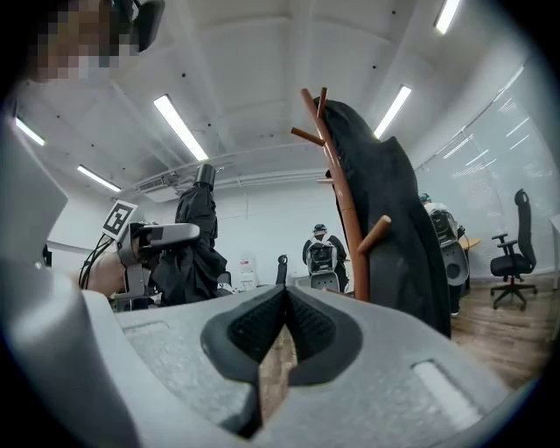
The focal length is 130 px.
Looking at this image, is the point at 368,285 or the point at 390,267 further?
the point at 368,285

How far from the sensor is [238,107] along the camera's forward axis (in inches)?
80.62

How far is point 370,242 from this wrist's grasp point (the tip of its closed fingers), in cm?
20.9

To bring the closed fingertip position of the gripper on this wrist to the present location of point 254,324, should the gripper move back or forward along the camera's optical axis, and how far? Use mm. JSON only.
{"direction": "back", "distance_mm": 44}

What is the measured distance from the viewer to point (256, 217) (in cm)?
306.0

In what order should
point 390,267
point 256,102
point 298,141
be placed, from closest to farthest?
point 390,267
point 256,102
point 298,141

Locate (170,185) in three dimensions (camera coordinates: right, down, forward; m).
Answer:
(-2.755, -0.852, 2.656)

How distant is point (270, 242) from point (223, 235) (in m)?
1.13

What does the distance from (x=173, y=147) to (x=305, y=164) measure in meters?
3.13

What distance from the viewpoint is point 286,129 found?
2.79 meters

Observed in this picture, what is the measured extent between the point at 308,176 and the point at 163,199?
3973mm

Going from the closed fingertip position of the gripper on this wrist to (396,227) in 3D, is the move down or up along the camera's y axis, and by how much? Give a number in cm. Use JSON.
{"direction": "up", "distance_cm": 4.1}

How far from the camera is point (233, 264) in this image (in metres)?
2.76

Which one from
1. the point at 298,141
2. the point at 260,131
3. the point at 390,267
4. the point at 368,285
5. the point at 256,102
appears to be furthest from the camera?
the point at 298,141

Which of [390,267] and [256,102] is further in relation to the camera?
[256,102]

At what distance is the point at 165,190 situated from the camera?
106.04 inches

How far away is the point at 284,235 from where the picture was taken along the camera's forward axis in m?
2.93

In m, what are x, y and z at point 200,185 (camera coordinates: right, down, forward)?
(-0.154, -0.066, 0.226)

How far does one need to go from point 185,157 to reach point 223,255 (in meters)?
2.53

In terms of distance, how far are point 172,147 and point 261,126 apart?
2.04 metres

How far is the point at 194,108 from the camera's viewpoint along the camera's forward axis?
179.2cm

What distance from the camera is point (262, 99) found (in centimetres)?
199.9

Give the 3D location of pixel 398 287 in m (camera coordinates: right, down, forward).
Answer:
(0.203, 0.117, 0.173)

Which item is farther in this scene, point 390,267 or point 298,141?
point 298,141

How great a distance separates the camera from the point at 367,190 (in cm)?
25.5

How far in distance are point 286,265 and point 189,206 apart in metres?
2.16

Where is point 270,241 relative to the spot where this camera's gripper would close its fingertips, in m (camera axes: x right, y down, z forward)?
(-0.242, 0.402, 2.798)
